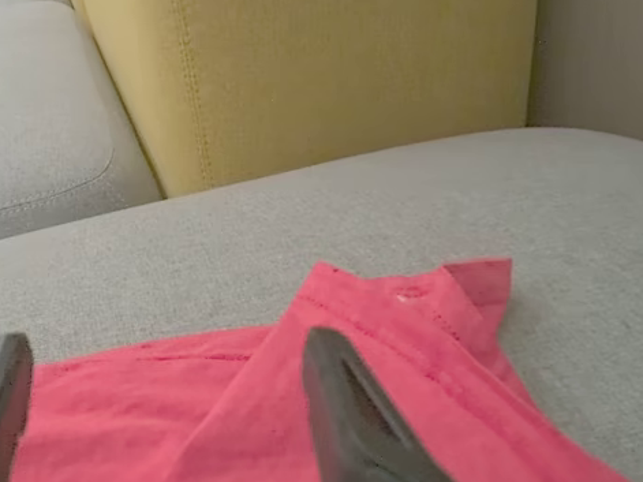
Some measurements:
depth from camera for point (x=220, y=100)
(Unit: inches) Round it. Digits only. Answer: 21
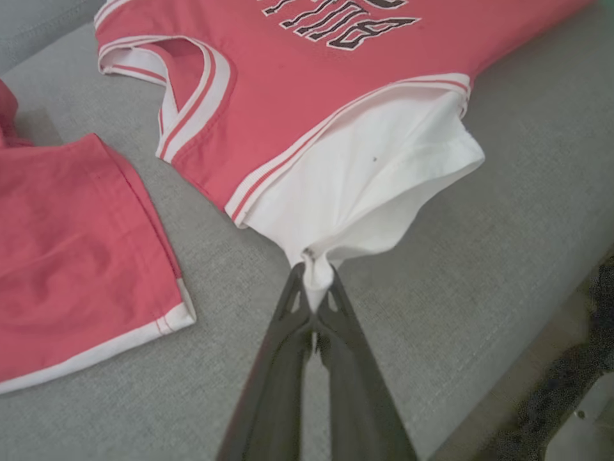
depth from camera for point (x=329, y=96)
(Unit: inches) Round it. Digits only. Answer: 8
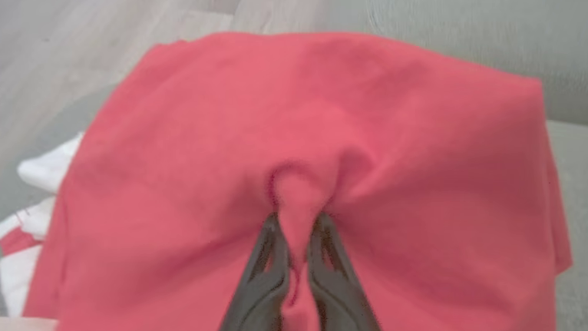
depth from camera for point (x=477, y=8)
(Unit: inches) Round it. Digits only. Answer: 16
